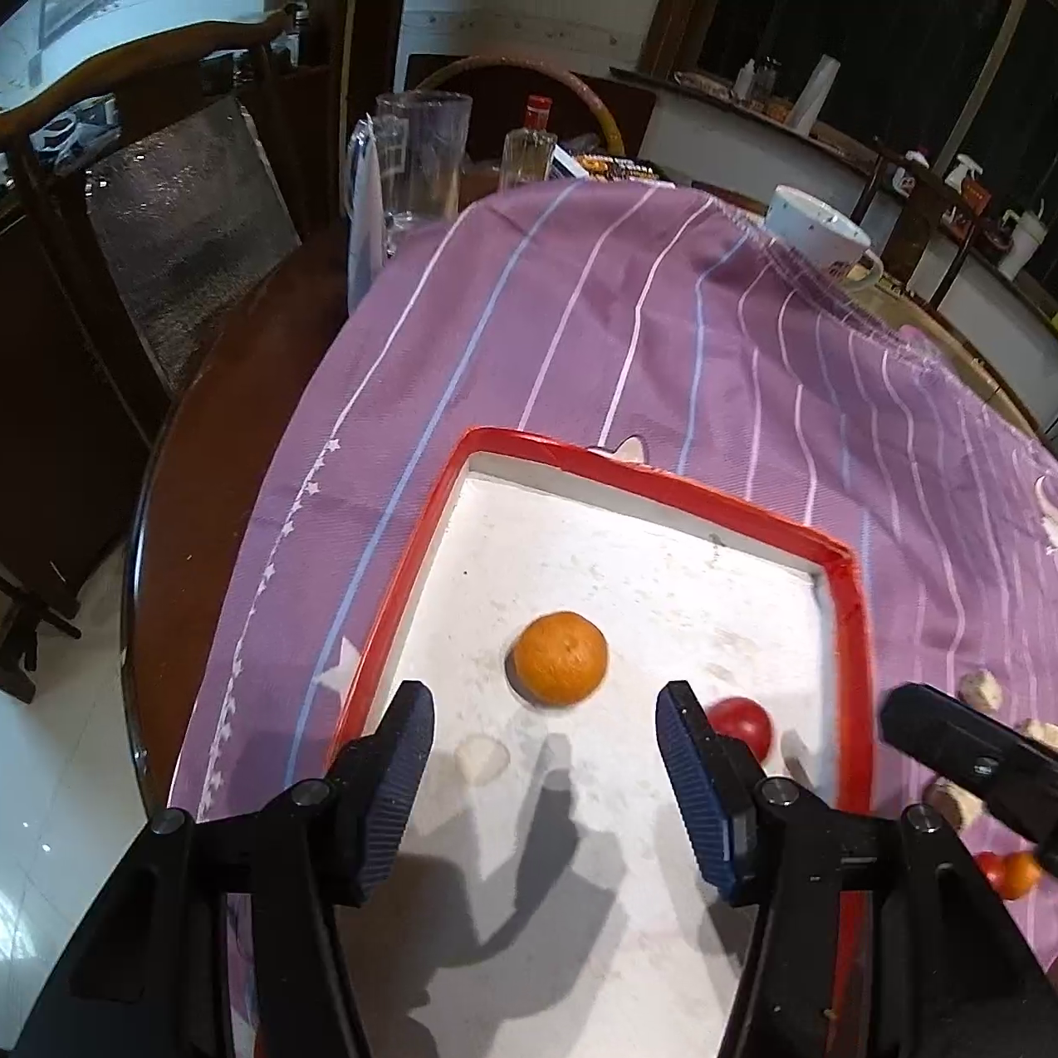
Question: Suppose the red tomato located at (x=739, y=717) is to be moved into the orange located at (x=559, y=658)'s column of the photo. Is the needed shift toward the right? Format: JSON
Answer: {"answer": "no"}

Question: If the orange located at (x=559, y=658) and the red tomato located at (x=739, y=717) traded places, would the red tomato located at (x=739, y=717) end up to the right or left of the orange located at (x=559, y=658)? Format: JSON
Answer: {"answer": "left"}

Question: Which image direction, right or left, takes a centred tool away from the white mug located at (x=818, y=230)? Format: JSON
Answer: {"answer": "left"}

Question: A card covers exactly one half of the image, right or left. Which half must it be if the white mug located at (x=818, y=230) is showing? Format: JSON
Answer: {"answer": "left"}

